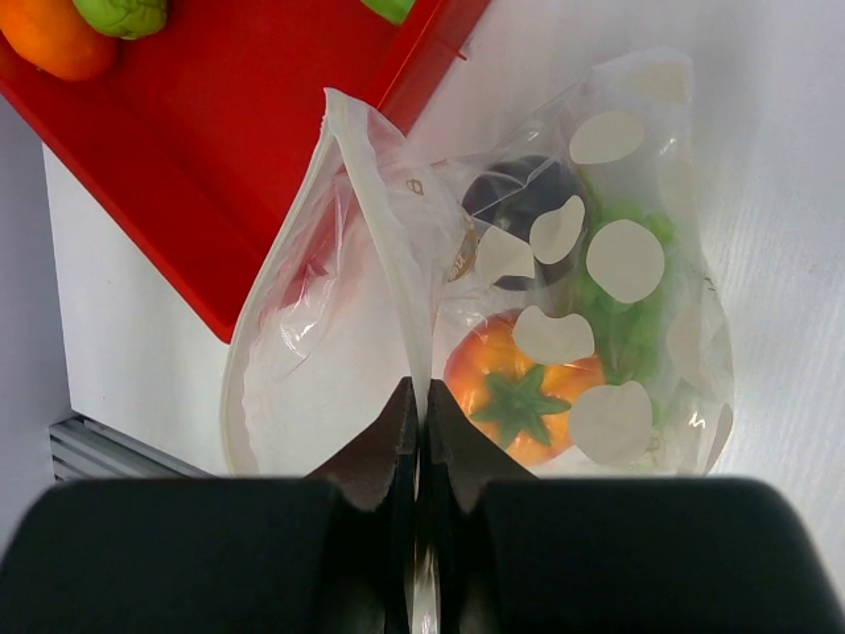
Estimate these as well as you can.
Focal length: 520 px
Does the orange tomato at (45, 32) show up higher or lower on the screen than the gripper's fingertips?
Higher.

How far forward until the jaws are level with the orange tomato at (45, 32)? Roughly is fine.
0.34 m.

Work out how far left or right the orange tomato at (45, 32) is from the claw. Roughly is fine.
0.28 m to the left.

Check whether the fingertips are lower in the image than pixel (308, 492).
No.

